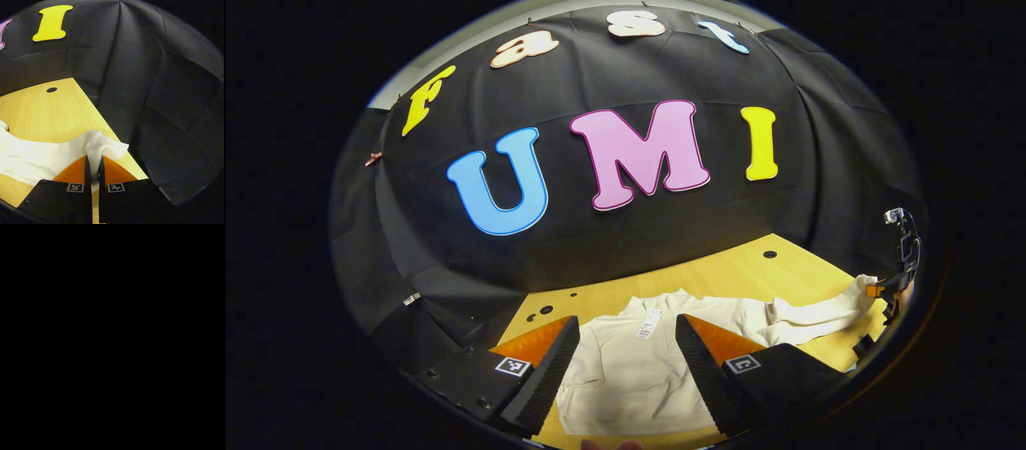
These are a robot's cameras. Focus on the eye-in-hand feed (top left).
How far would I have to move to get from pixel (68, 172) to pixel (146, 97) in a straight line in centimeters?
around 54 cm
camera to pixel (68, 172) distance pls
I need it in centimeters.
around 7 cm
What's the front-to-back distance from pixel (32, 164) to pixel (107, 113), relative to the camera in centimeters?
around 59 cm
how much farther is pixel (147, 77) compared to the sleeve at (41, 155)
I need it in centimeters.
around 34 cm
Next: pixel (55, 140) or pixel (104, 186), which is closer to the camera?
pixel (104, 186)
